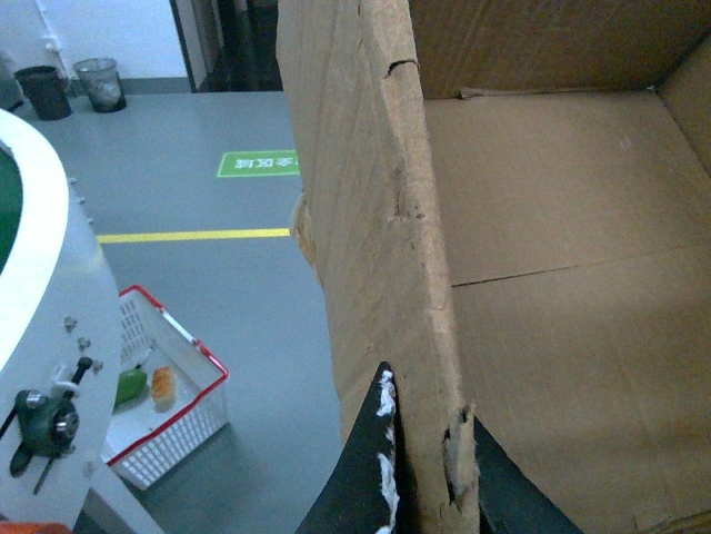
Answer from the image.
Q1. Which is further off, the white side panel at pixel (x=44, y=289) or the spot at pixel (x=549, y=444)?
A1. The white side panel at pixel (x=44, y=289), it's more distant.

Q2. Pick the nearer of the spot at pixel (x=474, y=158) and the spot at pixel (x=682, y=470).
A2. The spot at pixel (x=682, y=470) is closer.

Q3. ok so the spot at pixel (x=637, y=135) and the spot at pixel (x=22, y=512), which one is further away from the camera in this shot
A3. It would be the spot at pixel (x=22, y=512).

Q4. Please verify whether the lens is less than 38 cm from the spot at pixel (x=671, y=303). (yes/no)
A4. yes

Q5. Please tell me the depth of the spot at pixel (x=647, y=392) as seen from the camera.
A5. I'd say 26.5 cm.

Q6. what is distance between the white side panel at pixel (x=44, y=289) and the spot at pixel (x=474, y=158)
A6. I get 43.0 cm.

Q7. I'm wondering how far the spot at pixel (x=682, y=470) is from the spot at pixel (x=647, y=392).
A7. roughly 4.4 cm

